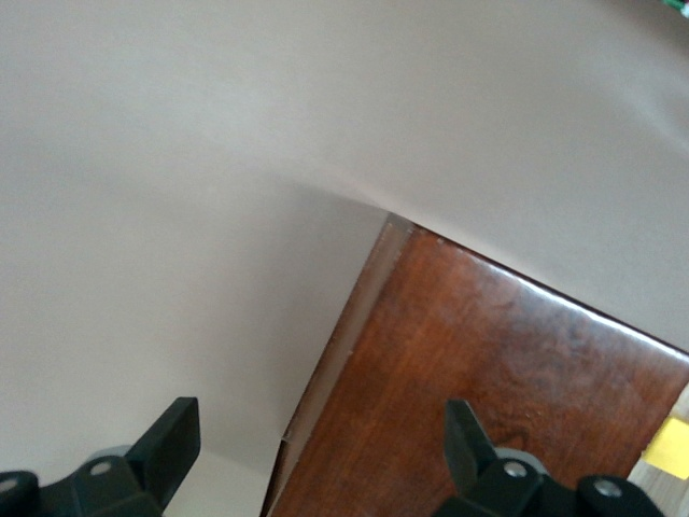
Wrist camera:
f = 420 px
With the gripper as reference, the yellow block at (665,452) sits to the right.
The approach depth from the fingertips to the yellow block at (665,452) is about 21 centimetres.
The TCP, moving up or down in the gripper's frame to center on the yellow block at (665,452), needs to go 13 centimetres down.
